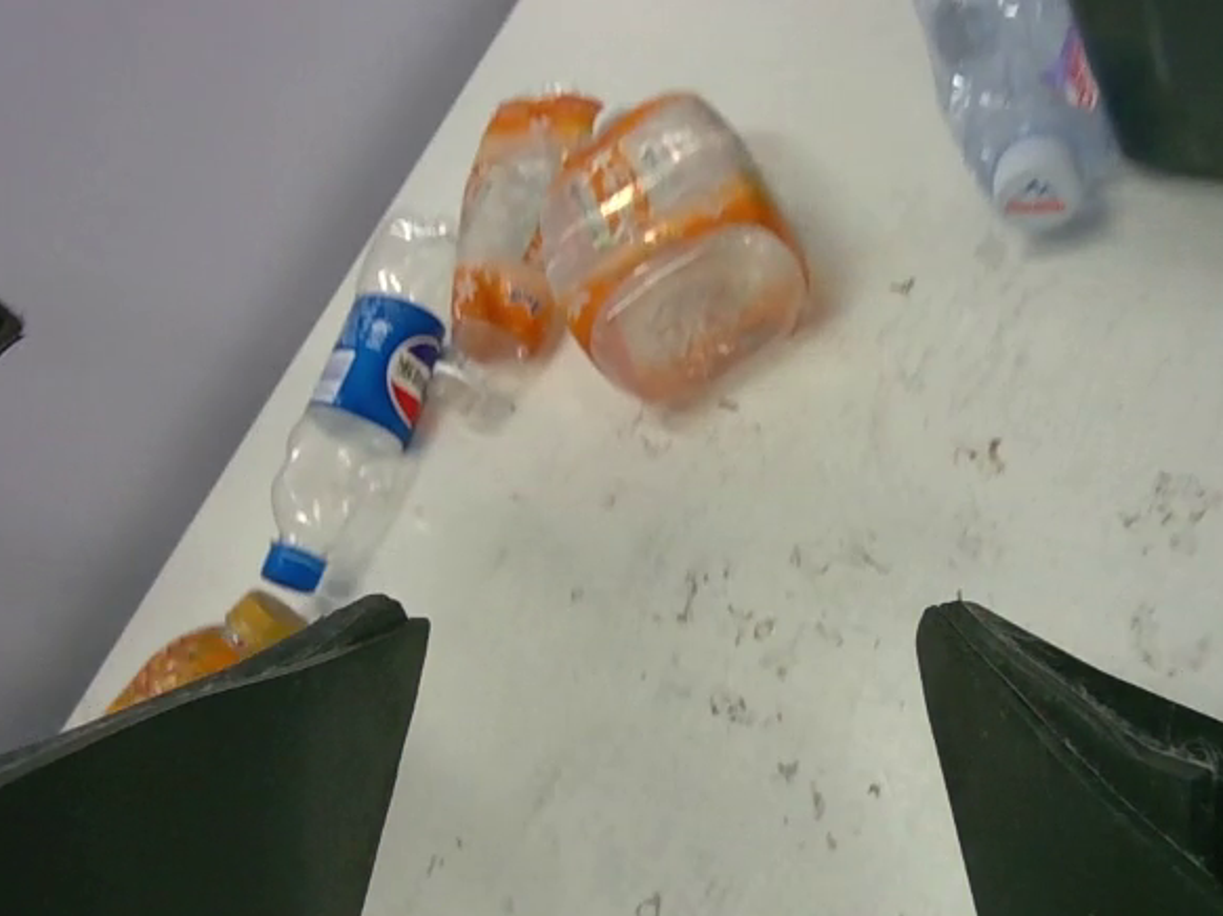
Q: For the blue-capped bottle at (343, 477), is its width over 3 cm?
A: Yes.
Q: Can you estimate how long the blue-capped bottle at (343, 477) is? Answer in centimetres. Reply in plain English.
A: Looks like 22.8 cm.
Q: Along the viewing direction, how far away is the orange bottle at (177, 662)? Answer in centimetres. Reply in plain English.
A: Somewhere near 45.9 cm.
